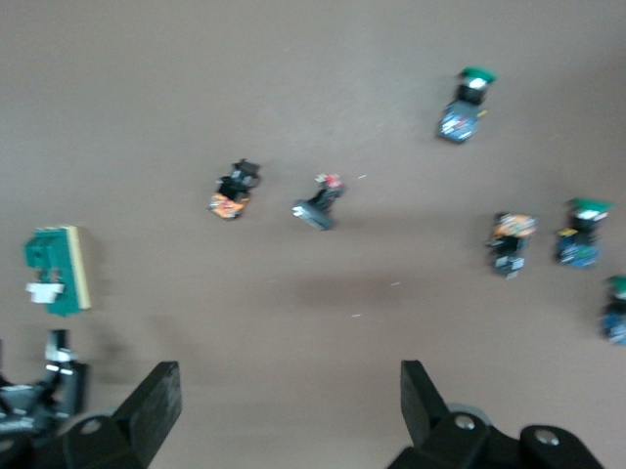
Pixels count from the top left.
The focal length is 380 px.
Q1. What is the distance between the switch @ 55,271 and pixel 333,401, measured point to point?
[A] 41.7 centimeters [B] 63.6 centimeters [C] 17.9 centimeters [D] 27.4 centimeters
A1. A

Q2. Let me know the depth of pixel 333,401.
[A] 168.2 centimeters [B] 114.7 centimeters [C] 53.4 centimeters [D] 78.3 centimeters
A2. C

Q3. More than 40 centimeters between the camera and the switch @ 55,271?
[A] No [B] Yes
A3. B

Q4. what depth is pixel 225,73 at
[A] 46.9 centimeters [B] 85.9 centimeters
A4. A

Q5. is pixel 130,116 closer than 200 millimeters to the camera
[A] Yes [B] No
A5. B

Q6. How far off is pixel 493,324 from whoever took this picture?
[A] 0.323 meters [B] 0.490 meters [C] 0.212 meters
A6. B

